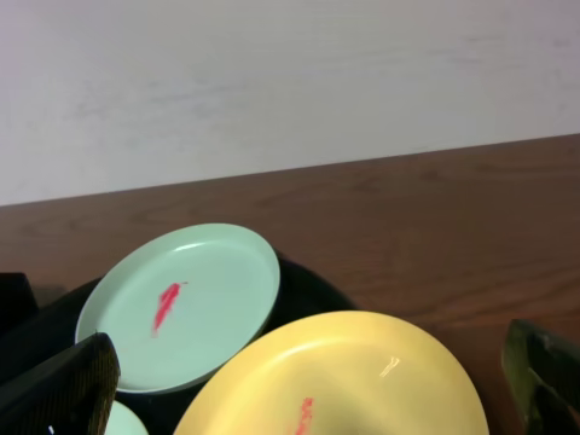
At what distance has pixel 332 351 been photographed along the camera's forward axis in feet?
0.92

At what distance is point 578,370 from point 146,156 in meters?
0.62

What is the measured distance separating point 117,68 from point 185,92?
94mm

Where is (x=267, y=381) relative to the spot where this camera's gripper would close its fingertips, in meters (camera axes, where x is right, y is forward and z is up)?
(-0.017, 0.181, -0.080)

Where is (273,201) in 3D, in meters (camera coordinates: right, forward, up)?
(-0.022, 0.550, 0.023)

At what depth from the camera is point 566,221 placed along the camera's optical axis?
395 mm

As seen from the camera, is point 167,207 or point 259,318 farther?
point 167,207

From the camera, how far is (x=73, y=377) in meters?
0.08

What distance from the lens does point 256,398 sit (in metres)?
0.27

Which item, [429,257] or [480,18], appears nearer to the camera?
[429,257]

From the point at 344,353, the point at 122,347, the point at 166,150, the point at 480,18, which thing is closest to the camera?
the point at 344,353

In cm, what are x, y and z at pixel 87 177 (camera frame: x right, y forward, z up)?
(-32.7, 63.9, 6.6)

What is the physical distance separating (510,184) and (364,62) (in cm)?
24.8

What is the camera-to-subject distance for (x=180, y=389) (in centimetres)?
28.3

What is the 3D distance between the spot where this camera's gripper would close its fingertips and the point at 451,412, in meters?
0.17

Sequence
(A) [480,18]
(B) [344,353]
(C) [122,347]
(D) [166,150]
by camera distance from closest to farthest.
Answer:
(B) [344,353] < (C) [122,347] < (A) [480,18] < (D) [166,150]

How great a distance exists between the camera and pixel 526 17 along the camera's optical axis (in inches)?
19.42

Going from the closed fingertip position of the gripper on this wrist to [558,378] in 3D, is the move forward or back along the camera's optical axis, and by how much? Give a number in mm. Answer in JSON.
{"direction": "back", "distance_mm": 21}

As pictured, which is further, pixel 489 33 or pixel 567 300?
pixel 489 33

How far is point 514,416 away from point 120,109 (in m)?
0.58

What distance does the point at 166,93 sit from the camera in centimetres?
55.1

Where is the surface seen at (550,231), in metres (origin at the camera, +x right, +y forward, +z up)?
(0.263, 0.387, -0.014)

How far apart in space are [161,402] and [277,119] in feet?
1.32

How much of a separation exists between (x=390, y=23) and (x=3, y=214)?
0.70 meters

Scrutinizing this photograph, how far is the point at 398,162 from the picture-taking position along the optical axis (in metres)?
0.59

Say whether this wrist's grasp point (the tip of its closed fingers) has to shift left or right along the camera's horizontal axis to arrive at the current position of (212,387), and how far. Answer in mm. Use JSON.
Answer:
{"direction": "left", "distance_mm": 56}

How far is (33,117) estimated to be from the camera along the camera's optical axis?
0.59 meters
